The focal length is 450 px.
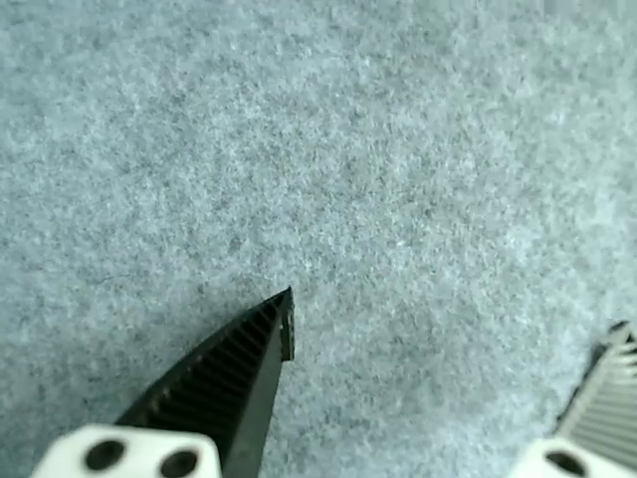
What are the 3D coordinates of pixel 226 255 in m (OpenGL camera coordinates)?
(-0.027, -0.005, -0.131)

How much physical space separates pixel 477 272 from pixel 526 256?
0.016 m

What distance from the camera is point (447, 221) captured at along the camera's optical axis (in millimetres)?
135

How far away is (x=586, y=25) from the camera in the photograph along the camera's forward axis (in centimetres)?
13.8

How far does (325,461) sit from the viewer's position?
0.133 meters

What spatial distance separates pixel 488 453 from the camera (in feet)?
0.445

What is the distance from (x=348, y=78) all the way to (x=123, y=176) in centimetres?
7.1

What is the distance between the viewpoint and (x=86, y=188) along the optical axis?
12.9 cm

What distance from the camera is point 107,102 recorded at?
12.8 cm

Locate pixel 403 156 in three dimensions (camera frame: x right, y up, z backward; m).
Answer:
(0.025, 0.025, -0.134)

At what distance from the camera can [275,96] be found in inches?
5.16

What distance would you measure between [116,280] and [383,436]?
0.090 meters

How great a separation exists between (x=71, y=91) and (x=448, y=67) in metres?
0.109

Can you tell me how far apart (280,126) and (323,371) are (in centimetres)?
7.3

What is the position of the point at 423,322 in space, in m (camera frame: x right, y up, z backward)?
(0.031, -0.025, -0.135)

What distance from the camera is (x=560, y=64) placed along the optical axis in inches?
5.40

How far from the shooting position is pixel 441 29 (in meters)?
0.134

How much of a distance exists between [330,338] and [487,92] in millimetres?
87
